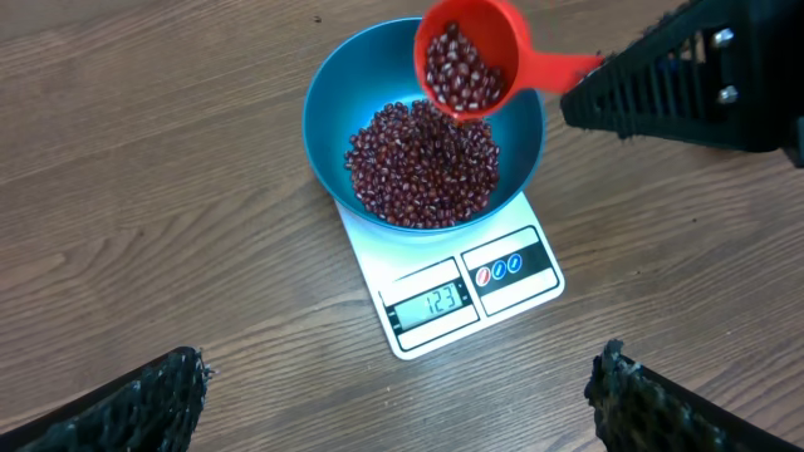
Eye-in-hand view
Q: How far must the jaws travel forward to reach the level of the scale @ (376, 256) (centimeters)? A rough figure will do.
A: 22 cm
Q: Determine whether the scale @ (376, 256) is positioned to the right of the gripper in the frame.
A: No
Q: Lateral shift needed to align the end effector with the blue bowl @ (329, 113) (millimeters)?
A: Left by 56 mm
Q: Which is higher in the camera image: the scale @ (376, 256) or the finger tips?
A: The scale @ (376, 256)
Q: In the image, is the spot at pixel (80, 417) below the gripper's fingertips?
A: Yes
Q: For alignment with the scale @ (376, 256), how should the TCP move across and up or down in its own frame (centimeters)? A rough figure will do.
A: Left by 2 cm / down by 10 cm
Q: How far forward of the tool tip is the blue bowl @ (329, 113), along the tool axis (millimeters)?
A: 245 mm
